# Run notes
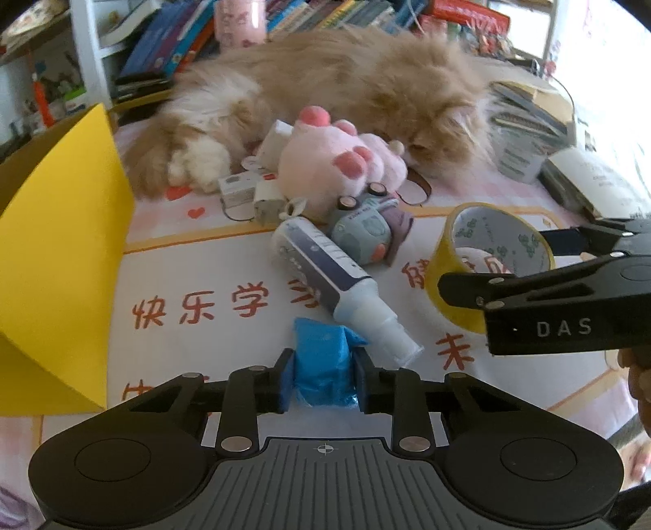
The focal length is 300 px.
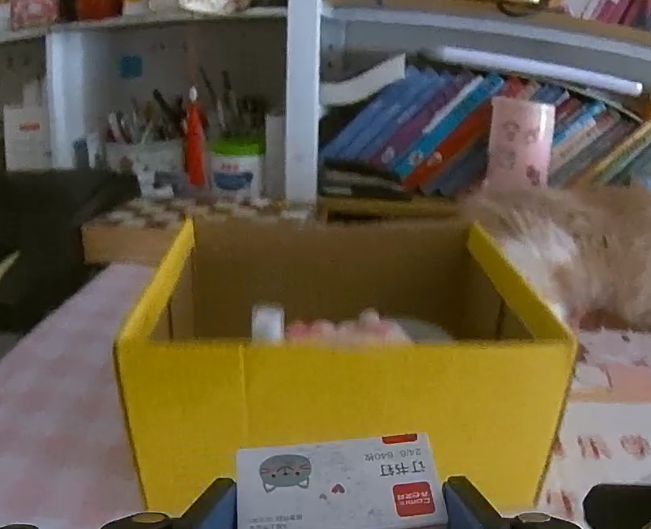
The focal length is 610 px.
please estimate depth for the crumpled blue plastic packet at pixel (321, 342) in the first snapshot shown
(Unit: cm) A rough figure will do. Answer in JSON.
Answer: {"estimate_cm": 14}
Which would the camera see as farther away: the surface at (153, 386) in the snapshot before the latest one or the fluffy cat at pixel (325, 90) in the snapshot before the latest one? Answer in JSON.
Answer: {"estimate": "fluffy cat at pixel (325, 90) in the snapshot before the latest one"}
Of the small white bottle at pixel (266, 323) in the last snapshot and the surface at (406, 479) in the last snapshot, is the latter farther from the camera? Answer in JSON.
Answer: {"estimate": false}
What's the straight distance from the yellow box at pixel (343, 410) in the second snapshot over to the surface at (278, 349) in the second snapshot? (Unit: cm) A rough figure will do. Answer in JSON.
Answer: {"estimate_cm": 5}
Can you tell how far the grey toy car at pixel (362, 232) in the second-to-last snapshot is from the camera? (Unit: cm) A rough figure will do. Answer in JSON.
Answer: {"estimate_cm": 19}
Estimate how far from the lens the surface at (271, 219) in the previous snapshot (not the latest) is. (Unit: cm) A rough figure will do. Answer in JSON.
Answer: {"estimate_cm": 24}
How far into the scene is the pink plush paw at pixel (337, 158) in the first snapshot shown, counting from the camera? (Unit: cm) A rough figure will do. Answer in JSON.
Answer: {"estimate_cm": 19}
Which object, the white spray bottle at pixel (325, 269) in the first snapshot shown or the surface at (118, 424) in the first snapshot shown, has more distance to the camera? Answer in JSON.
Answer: {"estimate": "white spray bottle at pixel (325, 269) in the first snapshot shown"}
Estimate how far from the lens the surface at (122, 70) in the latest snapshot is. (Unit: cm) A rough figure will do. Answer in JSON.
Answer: {"estimate_cm": 107}
